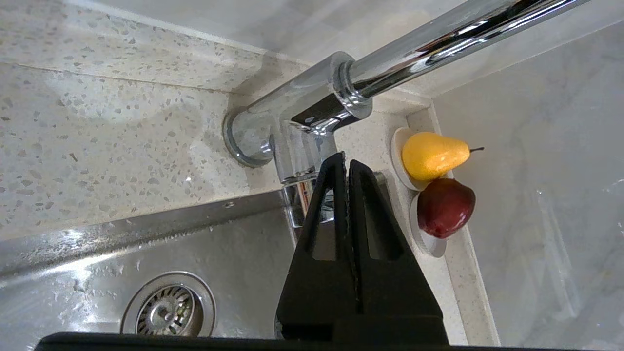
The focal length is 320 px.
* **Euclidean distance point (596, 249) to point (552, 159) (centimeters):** 13.2
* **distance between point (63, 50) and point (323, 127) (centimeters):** 15.8
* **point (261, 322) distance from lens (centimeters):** 49.0
